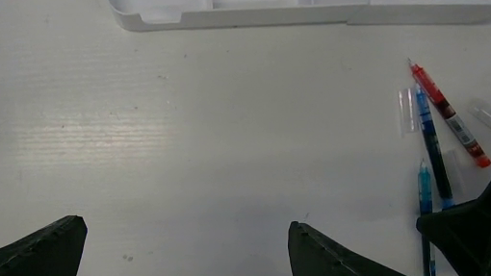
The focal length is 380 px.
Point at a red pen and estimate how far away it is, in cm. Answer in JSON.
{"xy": [465, 138], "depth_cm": 34.0}
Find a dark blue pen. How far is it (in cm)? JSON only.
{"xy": [431, 142], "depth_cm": 33.9}
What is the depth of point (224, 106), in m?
0.331
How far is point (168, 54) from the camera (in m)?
0.325
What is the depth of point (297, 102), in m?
0.334
